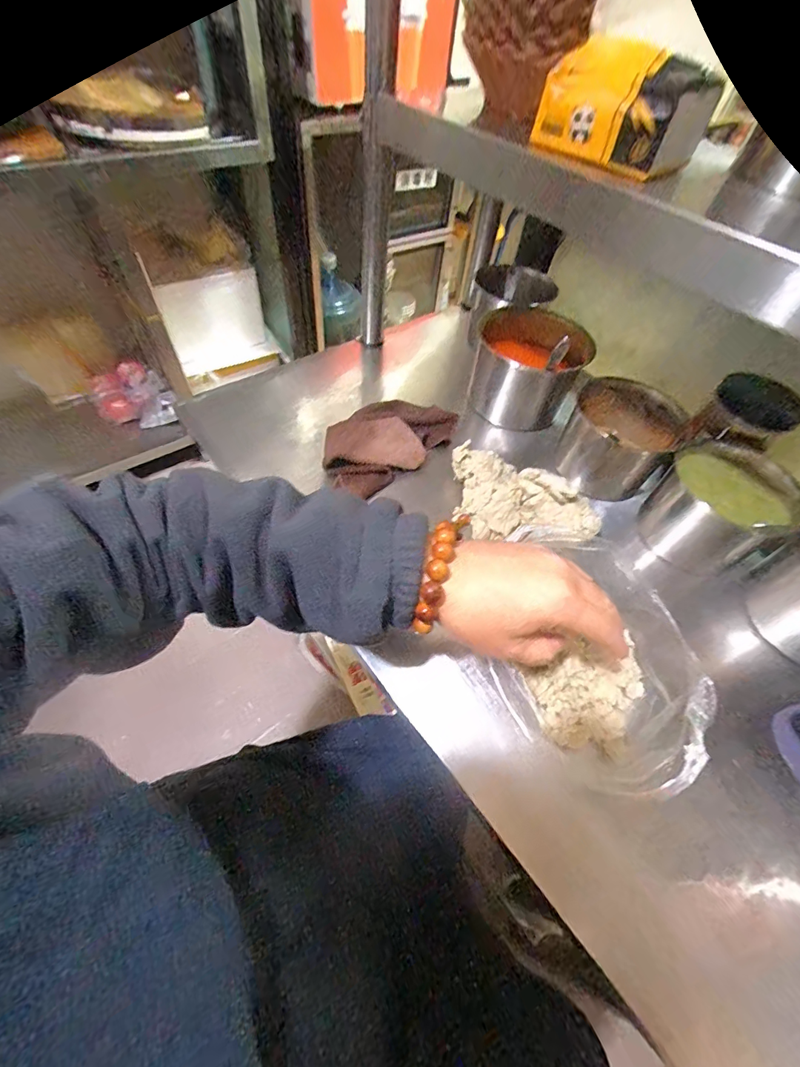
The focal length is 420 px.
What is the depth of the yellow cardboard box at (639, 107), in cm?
35.3
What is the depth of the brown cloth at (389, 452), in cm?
55.3
